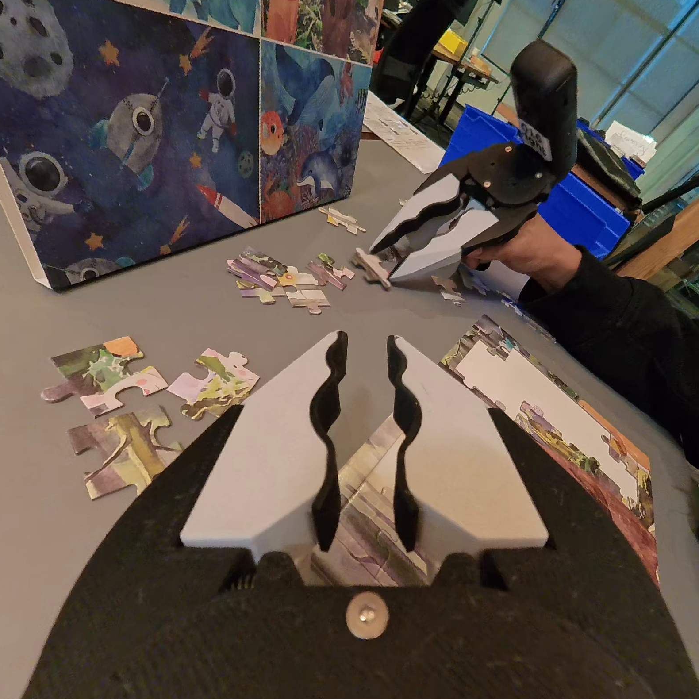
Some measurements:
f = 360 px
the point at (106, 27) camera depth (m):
0.163
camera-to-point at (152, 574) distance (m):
0.058
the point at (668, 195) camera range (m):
1.711
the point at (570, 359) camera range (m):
0.391
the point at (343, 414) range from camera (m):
0.209
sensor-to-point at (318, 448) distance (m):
0.081
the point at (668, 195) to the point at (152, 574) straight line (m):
2.443
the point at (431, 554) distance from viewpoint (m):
0.069
